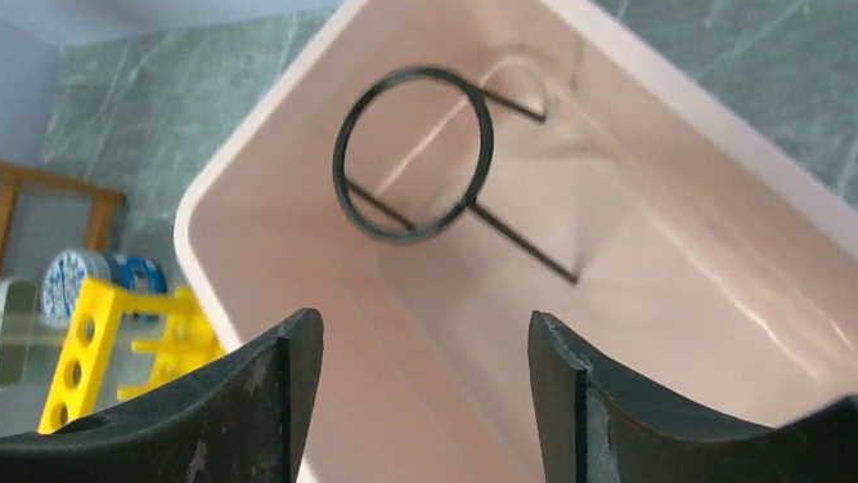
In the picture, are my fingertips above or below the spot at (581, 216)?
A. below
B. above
A
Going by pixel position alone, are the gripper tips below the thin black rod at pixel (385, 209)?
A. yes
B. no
A
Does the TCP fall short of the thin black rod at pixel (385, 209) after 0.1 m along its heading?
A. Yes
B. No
A
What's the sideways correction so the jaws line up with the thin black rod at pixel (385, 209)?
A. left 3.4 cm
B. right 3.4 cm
A
